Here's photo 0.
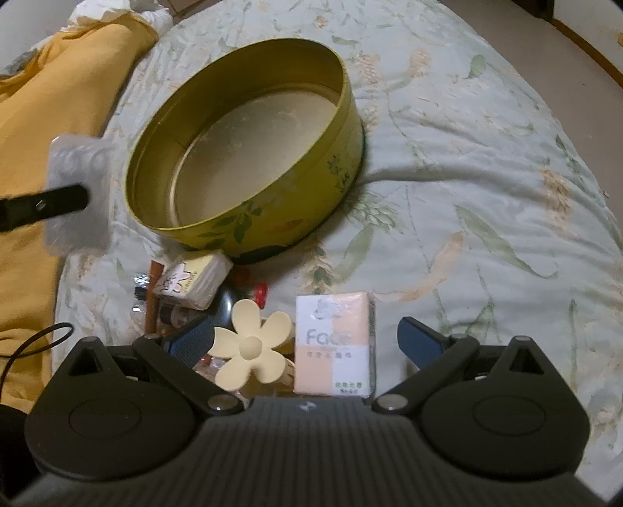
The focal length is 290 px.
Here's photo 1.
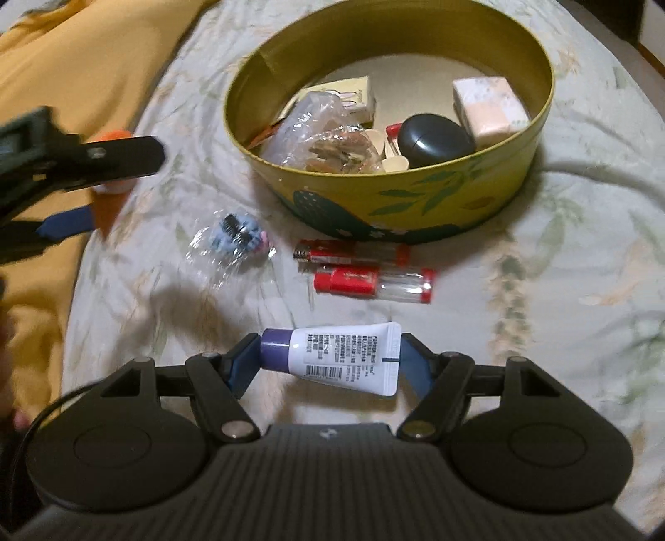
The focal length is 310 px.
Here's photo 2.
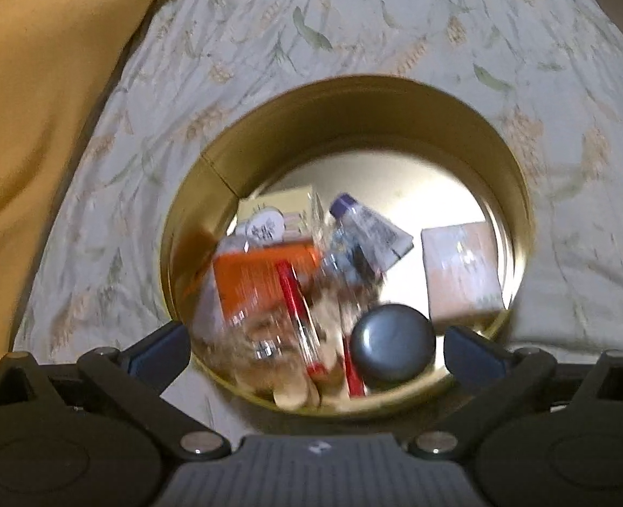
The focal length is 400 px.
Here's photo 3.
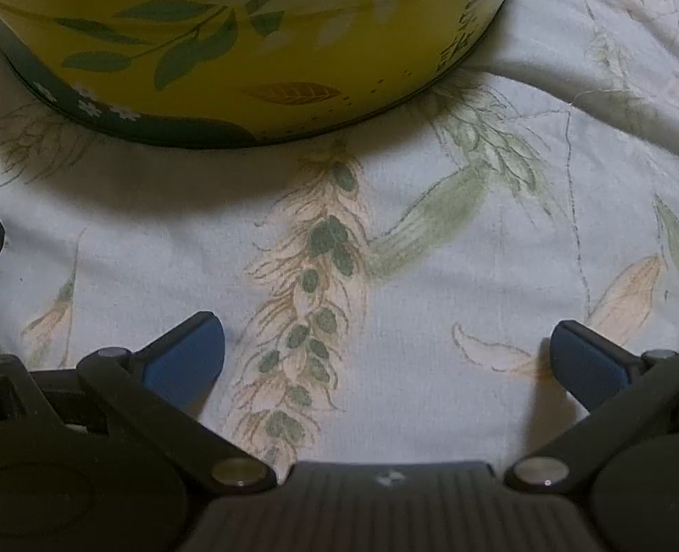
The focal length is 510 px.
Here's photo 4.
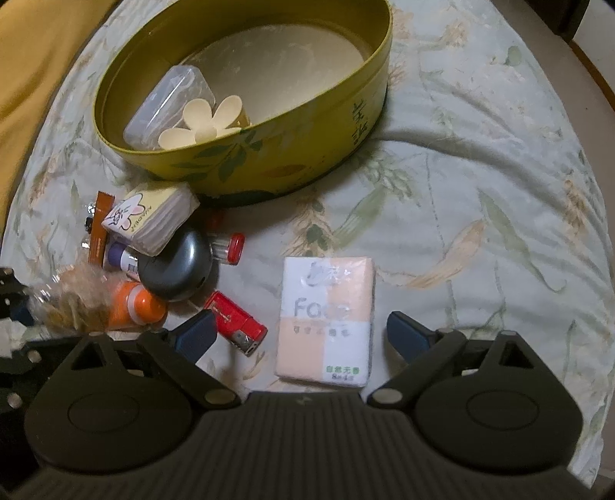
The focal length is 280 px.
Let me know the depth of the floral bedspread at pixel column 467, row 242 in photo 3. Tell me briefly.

I'd estimate 165 millimetres.

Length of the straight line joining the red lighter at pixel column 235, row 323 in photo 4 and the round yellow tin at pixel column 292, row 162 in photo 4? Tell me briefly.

112 millimetres or so.

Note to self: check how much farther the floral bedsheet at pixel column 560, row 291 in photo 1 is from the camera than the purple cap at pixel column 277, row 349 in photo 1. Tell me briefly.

The gap is 35 millimetres.

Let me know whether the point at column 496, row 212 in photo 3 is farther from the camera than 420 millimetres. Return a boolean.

false

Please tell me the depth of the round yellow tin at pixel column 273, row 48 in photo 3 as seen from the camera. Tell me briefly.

Close to 123 millimetres.

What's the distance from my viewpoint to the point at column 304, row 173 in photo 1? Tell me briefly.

The depth is 165 millimetres.

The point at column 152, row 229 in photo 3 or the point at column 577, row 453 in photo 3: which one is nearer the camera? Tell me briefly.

Looks like the point at column 577, row 453 in photo 3.

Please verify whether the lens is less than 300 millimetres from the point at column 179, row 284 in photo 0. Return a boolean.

true

